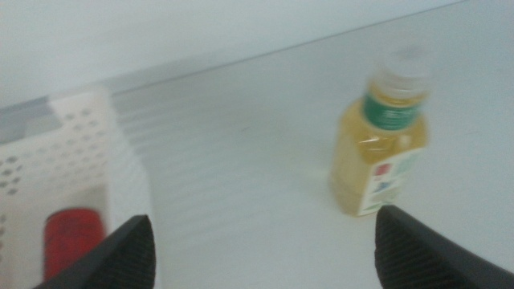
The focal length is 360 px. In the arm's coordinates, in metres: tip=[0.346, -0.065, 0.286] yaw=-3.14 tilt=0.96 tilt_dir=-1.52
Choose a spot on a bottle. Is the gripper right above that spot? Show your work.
Bottle: pixel (382, 140)
Spot straight below the gripper: below the picture
Error right in the picture ≈ 0.081 m
Error up in the picture ≈ 0.110 m
Picture right, in the arm's axes = (cos(yaw), sin(yaw)) = (cos(-3.14), sin(-3.14)) = (-1.000, -0.002)
Picture up, in the arm's axes = (-sin(yaw), cos(yaw)) = (0.002, -1.000)
Move = error right × picture right + error up × picture up = 0.081 × (-1.000, -0.002) + 0.110 × (0.002, -1.000) = (-0.081, -0.110) m
Goal = tip + move = (0.346, -0.065) + (-0.081, -0.110) = (0.265, -0.175) m
Length of the move = √((-0.081)² + (-0.110)²) = 0.137 m
Lined up (within 0.02 m)? 0.137 ≥ 0.02, so no
